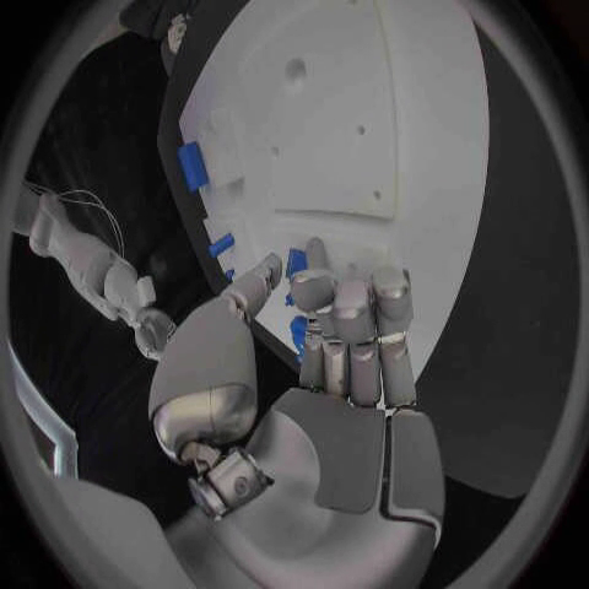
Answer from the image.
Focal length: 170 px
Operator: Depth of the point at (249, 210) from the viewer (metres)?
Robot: Looks like 0.184 m.
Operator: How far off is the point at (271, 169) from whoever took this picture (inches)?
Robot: The point at (271, 169) sits about 5.0 in away.
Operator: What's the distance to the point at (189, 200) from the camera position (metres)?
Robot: 0.341 m or so.
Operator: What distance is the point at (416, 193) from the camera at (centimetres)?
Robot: It's about 7.4 cm away.
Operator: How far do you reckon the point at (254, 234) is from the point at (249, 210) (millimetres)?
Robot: That's roughly 27 mm.
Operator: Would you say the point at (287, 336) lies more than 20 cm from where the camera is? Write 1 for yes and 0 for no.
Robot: 1
